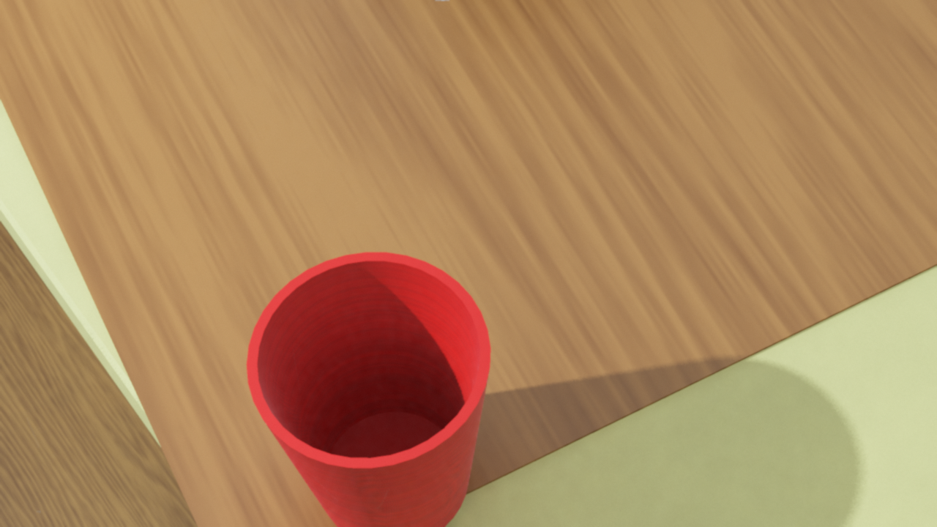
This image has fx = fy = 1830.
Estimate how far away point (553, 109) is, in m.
0.652
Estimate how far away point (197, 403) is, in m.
0.598
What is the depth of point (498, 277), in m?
0.617
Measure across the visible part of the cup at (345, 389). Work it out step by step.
Physical span ≈ 6.6 cm
Opposite edges: (249, 389), (485, 389)
Span in the image = 485 − 249 = 236 px
